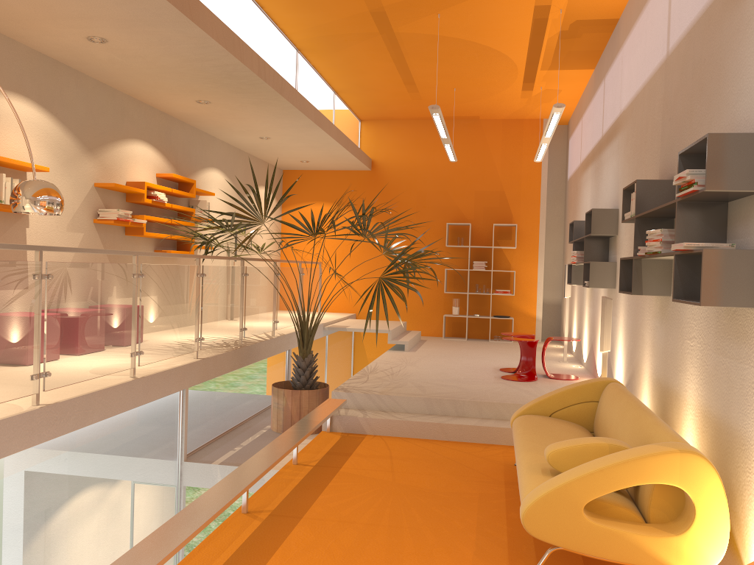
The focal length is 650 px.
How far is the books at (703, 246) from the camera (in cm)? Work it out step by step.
Edge pixels: (671, 246), (735, 244)
True span: about 31.4 cm
Span in pixels = sqrt((735 - 671)^2 + (246 - 244)^2) = 64 px
Distance from the camera = focal length * true span / span in pixels = 650 * 31.4 / 64 = 318.9 cm
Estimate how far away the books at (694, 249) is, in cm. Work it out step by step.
Edge pixels: (671, 248), (735, 248)
True span: about 31.5 cm
Span in pixels = 735 - 671 = 64 px
Distance from the camera = focal length * true span / span in pixels = 650 * 31.5 / 64 = 319.9 cm
